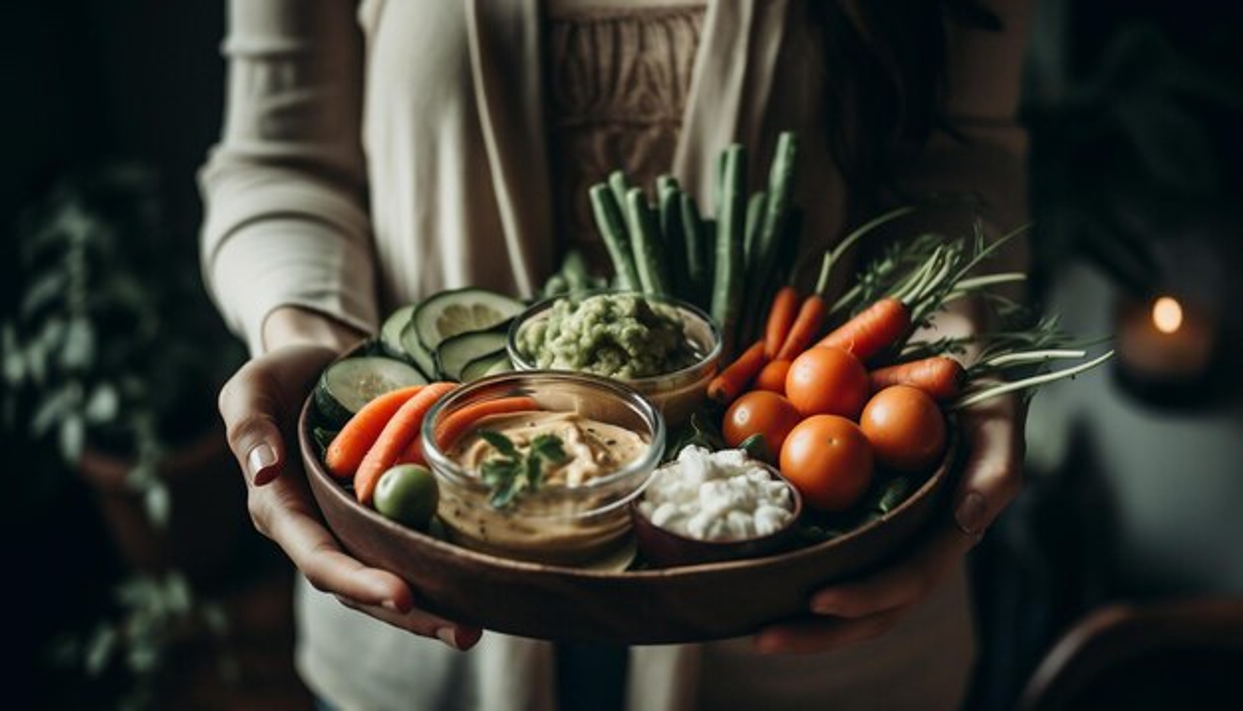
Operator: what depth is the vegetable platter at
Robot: 832 millimetres.
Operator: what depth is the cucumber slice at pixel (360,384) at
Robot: 874 millimetres.
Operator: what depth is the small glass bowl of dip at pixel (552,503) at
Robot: 787 millimetres.
